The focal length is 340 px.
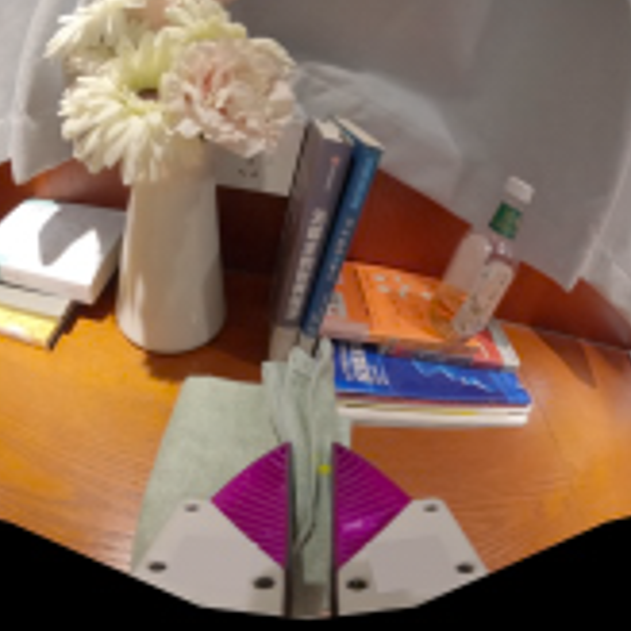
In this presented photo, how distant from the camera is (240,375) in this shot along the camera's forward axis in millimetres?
338

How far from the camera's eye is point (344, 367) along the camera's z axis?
0.346 meters

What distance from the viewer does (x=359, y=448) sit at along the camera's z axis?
304 mm

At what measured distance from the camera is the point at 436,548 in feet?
0.238

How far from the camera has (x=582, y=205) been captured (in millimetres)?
283

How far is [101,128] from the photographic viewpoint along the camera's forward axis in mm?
136

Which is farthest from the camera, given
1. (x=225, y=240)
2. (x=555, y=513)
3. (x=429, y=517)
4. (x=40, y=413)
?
(x=225, y=240)

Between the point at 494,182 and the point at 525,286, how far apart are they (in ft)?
0.797

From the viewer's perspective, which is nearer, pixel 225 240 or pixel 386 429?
pixel 386 429

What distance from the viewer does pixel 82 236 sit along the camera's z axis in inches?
13.17

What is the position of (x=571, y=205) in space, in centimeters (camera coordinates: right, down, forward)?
(30.5, -12.9, 29.4)

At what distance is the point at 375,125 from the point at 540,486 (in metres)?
0.475

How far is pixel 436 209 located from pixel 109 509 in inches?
19.89

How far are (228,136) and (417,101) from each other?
303 mm

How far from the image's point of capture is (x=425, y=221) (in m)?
0.440

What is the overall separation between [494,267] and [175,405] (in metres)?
0.348

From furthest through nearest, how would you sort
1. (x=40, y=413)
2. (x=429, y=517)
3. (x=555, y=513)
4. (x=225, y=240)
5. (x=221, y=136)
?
1. (x=225, y=240)
2. (x=555, y=513)
3. (x=40, y=413)
4. (x=221, y=136)
5. (x=429, y=517)

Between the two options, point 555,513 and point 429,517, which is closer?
point 429,517

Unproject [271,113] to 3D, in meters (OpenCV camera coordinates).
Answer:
(-0.026, -0.120, 0.173)

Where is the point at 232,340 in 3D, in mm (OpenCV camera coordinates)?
(-93, 28, 372)

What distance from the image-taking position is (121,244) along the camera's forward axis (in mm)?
359

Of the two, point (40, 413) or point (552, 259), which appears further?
point (552, 259)

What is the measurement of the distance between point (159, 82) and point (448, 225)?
0.407 m
